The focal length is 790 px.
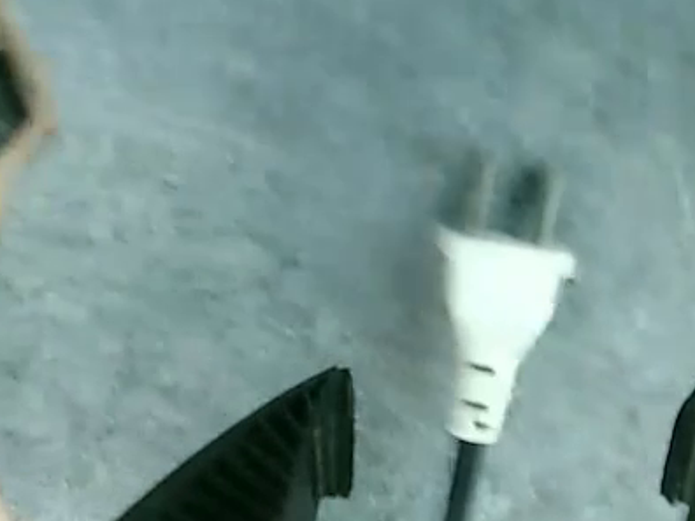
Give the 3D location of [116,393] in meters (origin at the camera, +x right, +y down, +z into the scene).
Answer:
(-0.047, 0.028, 0.169)

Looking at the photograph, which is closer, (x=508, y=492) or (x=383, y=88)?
(x=383, y=88)

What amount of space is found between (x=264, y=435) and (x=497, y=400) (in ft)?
0.221

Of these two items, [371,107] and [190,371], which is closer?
[371,107]

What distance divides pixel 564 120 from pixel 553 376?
2.11 inches

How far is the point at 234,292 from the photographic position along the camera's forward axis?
0.513ft

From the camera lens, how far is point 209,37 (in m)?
0.134

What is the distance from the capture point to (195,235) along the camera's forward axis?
15.2cm

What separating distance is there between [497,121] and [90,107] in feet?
0.232

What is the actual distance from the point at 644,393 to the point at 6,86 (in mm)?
134

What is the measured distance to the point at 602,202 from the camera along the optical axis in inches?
5.58

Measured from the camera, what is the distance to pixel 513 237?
0.145 metres

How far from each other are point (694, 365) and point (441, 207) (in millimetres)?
61

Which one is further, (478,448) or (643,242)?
(478,448)

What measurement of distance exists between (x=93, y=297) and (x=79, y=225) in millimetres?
15

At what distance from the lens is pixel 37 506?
18.4 cm

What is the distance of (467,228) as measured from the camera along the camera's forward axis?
0.146 m

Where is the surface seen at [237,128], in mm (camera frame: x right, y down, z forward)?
(-19, -23, 141)

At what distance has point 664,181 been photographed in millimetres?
139

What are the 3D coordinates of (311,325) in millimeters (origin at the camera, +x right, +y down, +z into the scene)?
(-7, 13, 159)

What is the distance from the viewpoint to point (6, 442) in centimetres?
17.7
